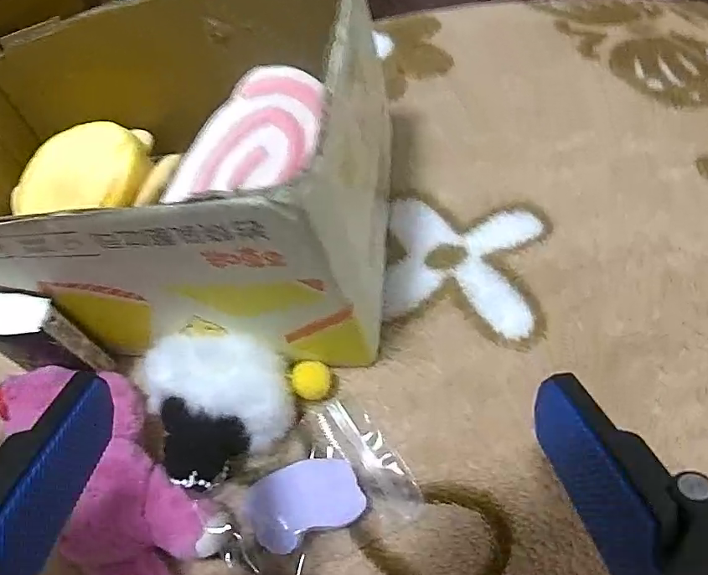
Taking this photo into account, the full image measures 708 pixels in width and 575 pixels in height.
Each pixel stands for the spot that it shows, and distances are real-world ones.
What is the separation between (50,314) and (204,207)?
0.352ft

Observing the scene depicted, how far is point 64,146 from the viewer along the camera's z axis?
25.5cm

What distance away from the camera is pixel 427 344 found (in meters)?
0.211

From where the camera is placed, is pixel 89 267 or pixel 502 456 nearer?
pixel 89 267

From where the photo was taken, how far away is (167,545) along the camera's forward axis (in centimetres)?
16.7

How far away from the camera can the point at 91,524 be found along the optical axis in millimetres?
157

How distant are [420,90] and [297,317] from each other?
184mm

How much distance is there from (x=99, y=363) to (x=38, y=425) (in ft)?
0.478

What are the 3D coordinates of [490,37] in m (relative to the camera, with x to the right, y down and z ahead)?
(0.095, -0.166, 0.312)

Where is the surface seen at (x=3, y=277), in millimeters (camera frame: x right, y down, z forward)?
(-141, -1, 175)

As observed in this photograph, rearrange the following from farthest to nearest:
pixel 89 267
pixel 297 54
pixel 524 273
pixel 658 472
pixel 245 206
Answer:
pixel 297 54 > pixel 524 273 > pixel 89 267 > pixel 245 206 > pixel 658 472

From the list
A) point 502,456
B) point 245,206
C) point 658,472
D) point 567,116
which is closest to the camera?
point 658,472

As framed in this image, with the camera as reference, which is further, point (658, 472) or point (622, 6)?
point (622, 6)

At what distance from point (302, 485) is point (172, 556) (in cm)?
6.6

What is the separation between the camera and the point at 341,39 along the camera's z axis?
0.149 m

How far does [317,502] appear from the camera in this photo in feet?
0.565

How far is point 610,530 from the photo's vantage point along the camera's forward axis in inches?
3.02

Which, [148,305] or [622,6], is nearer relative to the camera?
[148,305]

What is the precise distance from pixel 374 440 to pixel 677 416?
122 mm

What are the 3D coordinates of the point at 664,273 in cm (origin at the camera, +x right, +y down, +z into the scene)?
(13.7, -0.3, 20.0)

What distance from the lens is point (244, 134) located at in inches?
6.45

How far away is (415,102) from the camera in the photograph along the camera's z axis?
288 mm

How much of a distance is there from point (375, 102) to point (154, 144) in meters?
0.160
